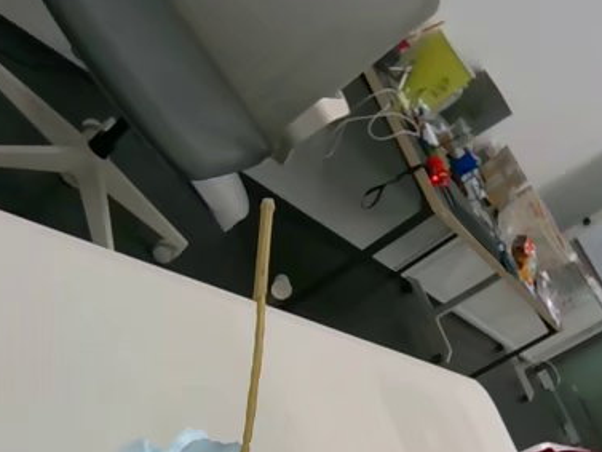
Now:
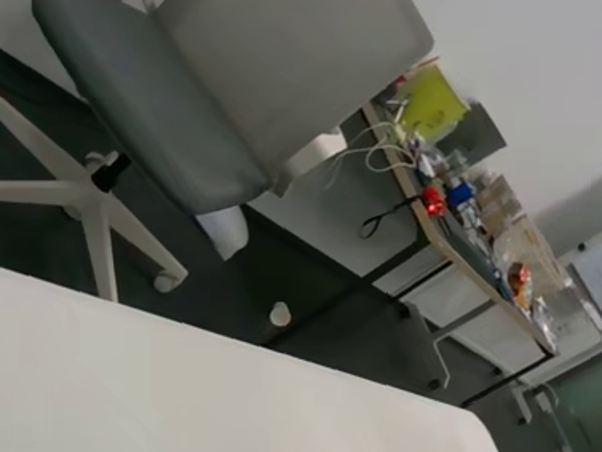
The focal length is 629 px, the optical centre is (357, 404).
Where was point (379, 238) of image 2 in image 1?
[381, 210]
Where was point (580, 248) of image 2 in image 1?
[585, 222]
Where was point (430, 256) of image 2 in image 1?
[433, 228]
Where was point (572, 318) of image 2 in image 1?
[576, 293]
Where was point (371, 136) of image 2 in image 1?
[374, 103]
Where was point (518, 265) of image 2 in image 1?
[522, 238]
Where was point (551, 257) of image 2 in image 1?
[556, 231]
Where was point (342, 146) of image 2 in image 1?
[344, 111]
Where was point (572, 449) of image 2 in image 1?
[574, 426]
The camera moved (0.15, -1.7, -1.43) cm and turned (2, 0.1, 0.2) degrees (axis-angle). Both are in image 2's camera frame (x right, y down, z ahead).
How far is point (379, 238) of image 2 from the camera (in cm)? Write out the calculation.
Same point in image 1: (381, 210)
Lens distortion: small
Corrected for the turn = (381, 210) rotated by (-2, -0.1, -0.2) degrees = (379, 234)
Parallax in y = 234 - 238 = -4 px, too small to triangulate
Estimated depth ~ 294.7 cm
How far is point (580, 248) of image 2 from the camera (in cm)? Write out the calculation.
Same point in image 1: (585, 222)
Lens distortion: small
Corrected for the turn = (585, 222) rotated by (-2, -0.1, -0.2) degrees = (581, 245)
Parallax in y = 245 - 248 = -3 px, too small to triangulate
Estimated depth ~ 336.0 cm
